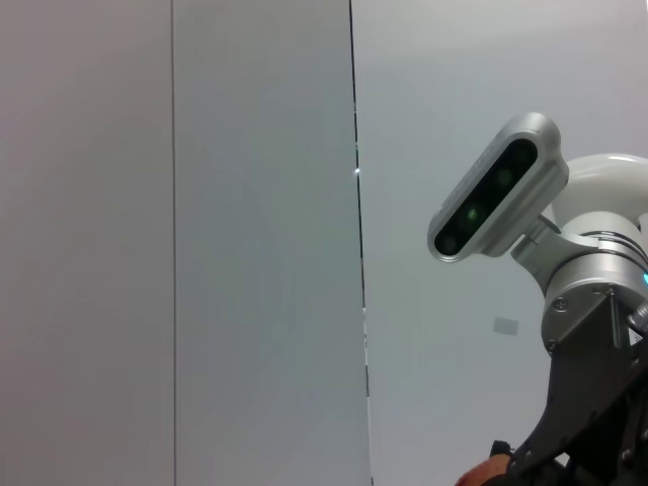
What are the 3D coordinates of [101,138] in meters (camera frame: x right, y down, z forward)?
(-0.174, -0.087, 0.501)

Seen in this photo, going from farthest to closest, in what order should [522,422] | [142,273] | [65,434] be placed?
[522,422] > [142,273] > [65,434]

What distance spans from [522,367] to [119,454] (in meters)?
0.525

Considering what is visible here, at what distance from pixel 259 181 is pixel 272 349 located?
18.9 centimetres

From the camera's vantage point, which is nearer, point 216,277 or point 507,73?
point 216,277

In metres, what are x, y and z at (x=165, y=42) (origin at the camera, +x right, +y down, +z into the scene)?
(-0.141, -0.190, 0.578)

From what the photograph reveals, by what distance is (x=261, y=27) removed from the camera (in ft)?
2.381

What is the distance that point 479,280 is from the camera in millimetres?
834

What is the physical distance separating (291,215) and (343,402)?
26.8 cm

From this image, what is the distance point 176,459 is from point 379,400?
1.335ft

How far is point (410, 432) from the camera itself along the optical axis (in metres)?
0.864

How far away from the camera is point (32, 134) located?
0.447 meters

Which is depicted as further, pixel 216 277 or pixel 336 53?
pixel 336 53

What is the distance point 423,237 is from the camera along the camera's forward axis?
34.32 inches

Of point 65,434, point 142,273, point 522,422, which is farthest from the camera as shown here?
point 522,422

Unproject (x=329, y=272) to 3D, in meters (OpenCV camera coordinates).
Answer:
(0.016, 0.036, 0.823)

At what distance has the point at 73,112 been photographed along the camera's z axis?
47.9 cm

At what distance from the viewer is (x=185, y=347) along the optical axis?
1.852 ft

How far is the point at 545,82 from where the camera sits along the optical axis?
797mm

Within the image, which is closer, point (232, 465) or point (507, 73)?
point (232, 465)

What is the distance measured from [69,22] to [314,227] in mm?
394

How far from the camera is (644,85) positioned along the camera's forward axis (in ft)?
2.450

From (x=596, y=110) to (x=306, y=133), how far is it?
36.1 cm
